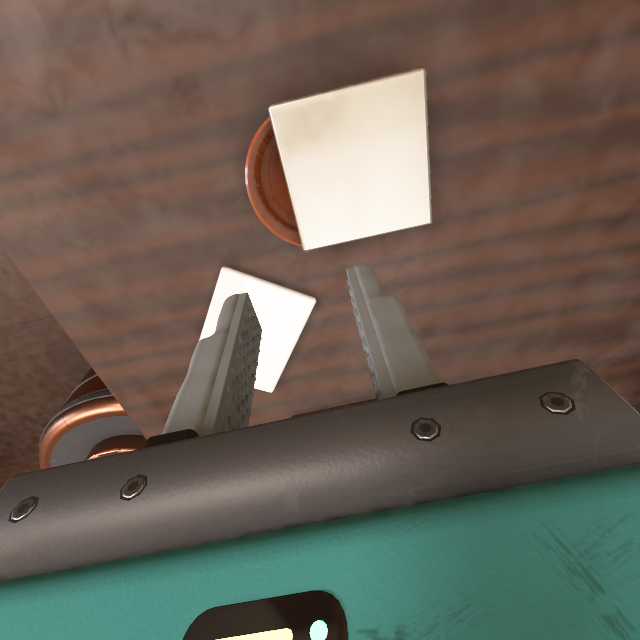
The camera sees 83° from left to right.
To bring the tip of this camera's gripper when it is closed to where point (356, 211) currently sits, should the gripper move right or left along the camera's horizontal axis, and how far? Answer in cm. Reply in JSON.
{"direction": "right", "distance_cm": 3.7}

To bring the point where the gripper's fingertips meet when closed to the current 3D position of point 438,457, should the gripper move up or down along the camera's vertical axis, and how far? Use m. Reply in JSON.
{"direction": "down", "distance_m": 0.029}

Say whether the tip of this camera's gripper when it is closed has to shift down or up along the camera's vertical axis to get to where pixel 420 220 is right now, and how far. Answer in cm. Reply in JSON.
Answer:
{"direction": "up", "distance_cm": 7.3}

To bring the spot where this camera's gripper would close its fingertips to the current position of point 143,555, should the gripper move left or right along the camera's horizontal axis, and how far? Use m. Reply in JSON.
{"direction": "left", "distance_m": 0.019}

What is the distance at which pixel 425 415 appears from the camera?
61mm

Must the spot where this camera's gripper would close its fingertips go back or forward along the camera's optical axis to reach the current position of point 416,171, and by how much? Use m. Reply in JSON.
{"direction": "forward", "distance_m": 0.122}

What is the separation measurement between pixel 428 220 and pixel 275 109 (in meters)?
0.14

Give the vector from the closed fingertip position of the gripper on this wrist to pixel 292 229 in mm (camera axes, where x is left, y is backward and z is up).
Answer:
(16, -160, 70)

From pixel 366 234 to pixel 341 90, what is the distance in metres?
0.10

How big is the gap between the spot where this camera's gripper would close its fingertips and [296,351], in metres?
0.27

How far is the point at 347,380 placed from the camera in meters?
0.44

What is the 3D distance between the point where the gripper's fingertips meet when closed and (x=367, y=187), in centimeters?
16.4

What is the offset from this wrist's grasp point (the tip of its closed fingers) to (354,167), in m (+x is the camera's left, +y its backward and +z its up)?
(-0.033, -0.118, 0.106)

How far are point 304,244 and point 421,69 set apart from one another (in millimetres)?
145

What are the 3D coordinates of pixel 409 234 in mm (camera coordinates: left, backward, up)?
(-86, -346, 82)

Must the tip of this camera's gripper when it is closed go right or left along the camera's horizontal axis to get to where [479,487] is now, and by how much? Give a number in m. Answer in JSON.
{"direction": "right", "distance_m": 0.029}

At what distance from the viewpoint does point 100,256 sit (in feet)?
1.12

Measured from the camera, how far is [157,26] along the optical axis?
0.25 m

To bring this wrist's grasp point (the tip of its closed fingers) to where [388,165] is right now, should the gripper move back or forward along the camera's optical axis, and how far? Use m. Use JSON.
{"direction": "forward", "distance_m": 0.119}

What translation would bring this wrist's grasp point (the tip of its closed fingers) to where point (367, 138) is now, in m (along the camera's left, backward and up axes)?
(-0.042, -0.108, 0.123)
